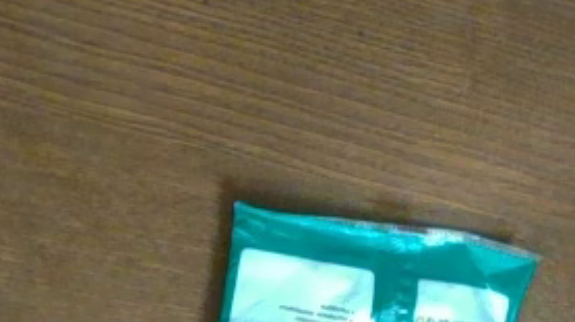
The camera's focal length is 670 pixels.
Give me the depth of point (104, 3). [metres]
0.291

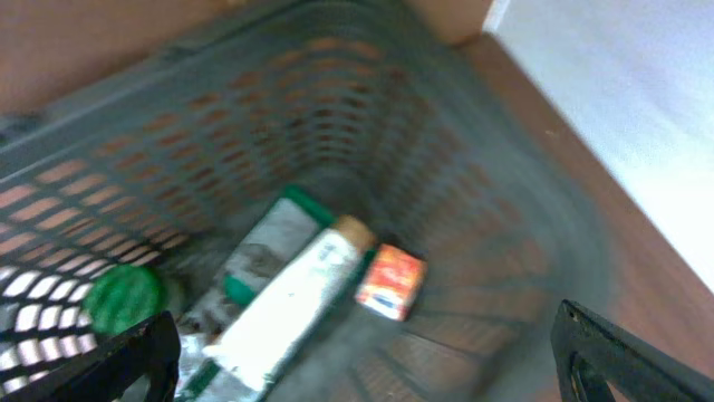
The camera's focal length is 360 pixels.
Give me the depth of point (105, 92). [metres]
0.233

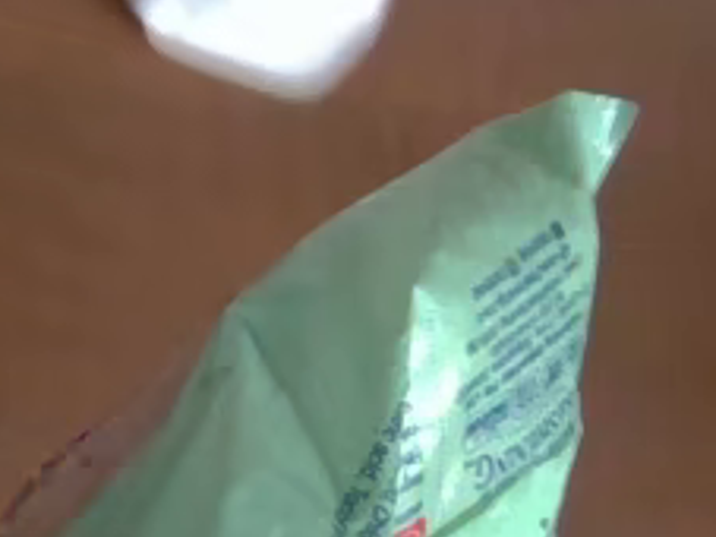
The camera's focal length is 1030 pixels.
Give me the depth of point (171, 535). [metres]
0.075

